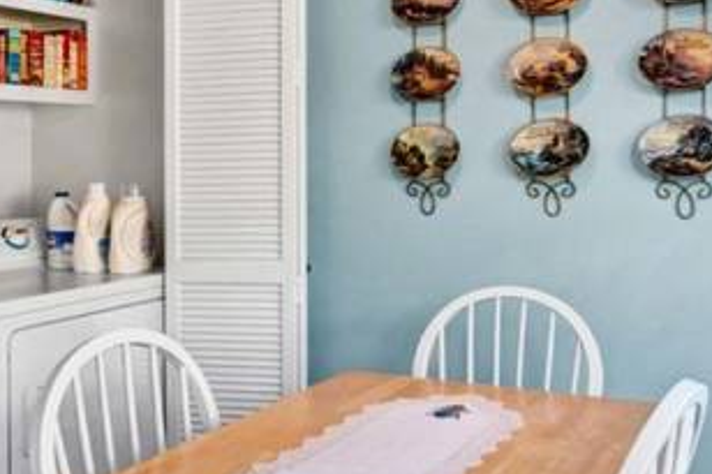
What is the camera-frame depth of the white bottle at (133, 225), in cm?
281.4
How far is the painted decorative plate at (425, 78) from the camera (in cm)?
260.4
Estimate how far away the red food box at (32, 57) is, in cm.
290.6
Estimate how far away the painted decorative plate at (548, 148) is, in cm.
244.1
